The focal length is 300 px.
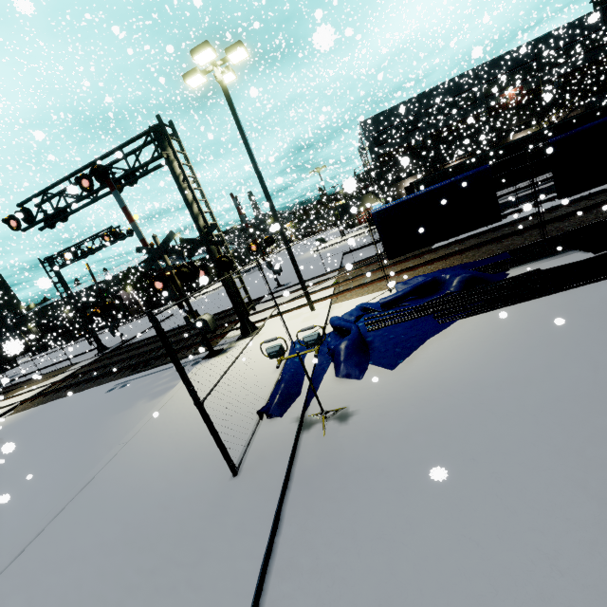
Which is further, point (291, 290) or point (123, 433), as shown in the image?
point (291, 290)

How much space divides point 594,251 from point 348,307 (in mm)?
7360

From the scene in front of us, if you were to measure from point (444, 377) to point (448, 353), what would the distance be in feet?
2.96

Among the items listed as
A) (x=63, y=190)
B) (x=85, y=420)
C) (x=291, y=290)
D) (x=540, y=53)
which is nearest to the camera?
(x=85, y=420)

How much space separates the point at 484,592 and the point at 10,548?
8.45 metres

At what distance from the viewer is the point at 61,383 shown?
67.3ft

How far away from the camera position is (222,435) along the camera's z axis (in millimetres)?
6449

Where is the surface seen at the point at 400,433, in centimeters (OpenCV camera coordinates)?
(153, 205, 478)

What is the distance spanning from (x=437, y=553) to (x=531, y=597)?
776 millimetres

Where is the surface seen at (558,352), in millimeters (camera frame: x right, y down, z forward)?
(4330, 830, 5160)

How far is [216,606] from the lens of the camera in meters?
3.26

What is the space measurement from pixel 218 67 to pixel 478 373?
1266 cm

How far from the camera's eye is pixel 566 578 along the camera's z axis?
256cm

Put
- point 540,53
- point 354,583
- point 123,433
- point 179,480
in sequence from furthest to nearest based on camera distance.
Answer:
point 540,53, point 123,433, point 179,480, point 354,583

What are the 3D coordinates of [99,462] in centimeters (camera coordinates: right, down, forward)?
(-541, 421, 804)

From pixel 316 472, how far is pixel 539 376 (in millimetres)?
3839

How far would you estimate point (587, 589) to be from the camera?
2.45 m

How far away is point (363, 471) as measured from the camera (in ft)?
14.4

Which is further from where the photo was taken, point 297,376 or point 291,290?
point 291,290

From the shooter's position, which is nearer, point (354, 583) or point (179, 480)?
point (354, 583)

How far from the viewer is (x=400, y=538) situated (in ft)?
11.0

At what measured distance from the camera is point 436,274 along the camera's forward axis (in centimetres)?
964

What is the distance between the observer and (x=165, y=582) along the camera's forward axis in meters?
3.75
